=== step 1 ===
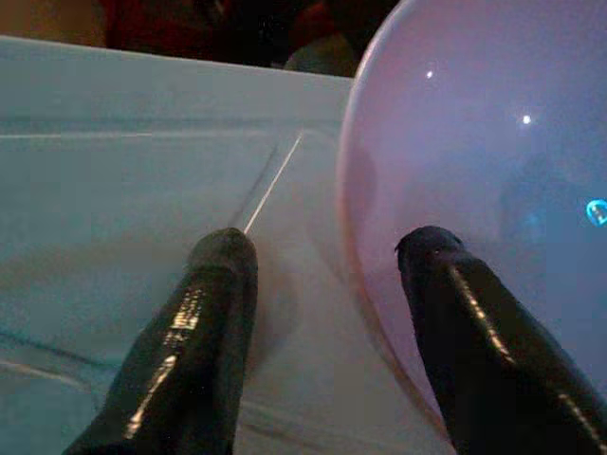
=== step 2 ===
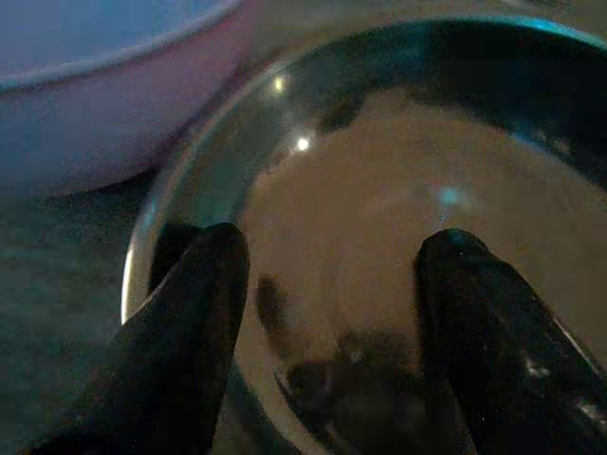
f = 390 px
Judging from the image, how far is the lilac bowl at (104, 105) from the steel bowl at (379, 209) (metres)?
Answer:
0.08
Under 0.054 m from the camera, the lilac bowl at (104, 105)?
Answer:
no
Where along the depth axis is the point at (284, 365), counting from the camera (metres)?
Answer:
0.10
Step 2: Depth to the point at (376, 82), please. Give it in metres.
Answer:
0.12
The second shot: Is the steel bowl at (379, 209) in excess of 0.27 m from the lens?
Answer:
no
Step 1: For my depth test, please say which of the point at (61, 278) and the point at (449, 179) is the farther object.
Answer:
point at (449, 179)
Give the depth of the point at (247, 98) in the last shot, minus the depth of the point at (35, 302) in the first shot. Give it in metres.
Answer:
0.03
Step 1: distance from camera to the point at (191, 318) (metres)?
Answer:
0.07
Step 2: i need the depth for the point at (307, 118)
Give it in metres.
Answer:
0.12
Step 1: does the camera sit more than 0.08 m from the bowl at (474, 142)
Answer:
yes
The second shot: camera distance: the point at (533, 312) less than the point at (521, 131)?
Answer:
yes
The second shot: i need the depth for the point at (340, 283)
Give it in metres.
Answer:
0.11
